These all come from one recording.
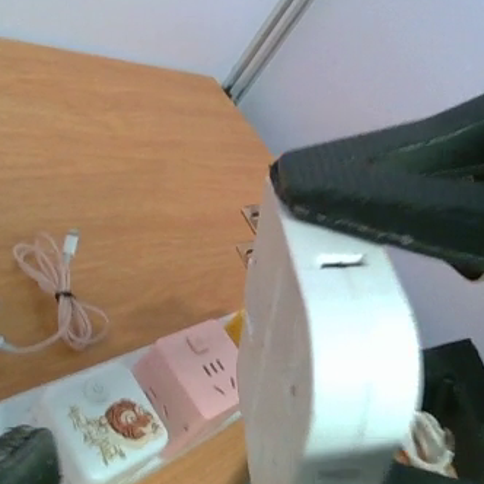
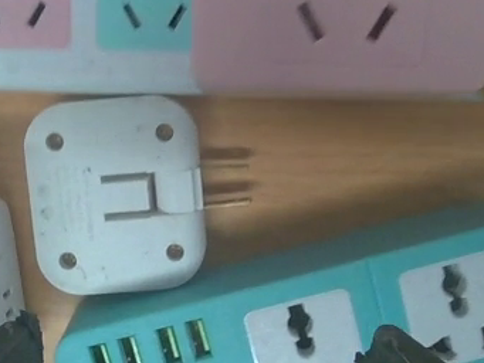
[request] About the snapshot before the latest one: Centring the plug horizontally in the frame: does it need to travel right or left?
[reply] Left
